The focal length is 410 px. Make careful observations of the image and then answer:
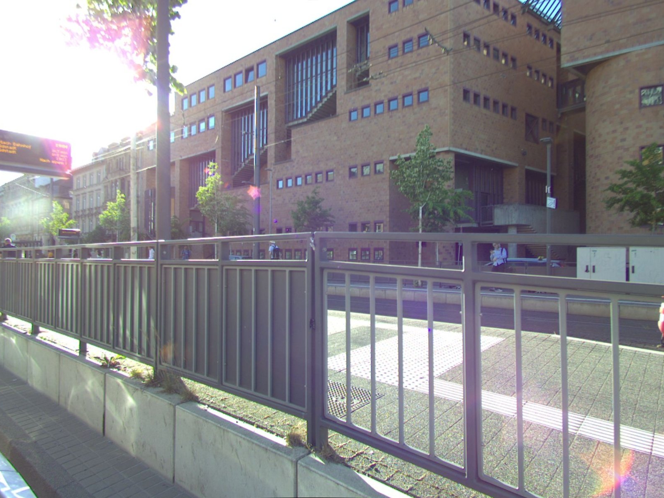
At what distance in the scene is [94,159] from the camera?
220ft

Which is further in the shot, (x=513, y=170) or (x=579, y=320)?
(x=513, y=170)

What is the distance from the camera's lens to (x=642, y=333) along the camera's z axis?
24.6 ft

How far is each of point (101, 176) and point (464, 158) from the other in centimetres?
5717

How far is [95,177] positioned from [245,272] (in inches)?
2239

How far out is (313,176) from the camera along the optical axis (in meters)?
35.4

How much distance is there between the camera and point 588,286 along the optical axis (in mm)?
12099

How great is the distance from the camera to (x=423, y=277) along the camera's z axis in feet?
48.5

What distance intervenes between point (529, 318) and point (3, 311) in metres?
9.68

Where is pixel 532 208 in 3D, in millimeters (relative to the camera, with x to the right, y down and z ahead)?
(14520, -2833, 30639)

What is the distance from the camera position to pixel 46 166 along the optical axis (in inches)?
342

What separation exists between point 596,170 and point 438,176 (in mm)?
17314

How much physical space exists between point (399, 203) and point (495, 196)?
8020mm

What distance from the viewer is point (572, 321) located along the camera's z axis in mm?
8827

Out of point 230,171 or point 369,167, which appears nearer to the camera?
point 369,167

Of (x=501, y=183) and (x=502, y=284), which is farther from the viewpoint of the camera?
(x=501, y=183)

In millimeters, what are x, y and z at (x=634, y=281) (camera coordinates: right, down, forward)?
(8106, 851, 11448)

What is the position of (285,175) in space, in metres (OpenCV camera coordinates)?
(-4.24, -6.48, 37.55)

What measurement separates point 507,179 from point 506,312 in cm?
2613

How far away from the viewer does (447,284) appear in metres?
14.9

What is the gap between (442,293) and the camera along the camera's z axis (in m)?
12.1

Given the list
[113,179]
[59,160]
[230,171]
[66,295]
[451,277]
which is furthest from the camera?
[113,179]

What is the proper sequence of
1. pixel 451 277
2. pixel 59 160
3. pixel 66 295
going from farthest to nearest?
1. pixel 451 277
2. pixel 59 160
3. pixel 66 295
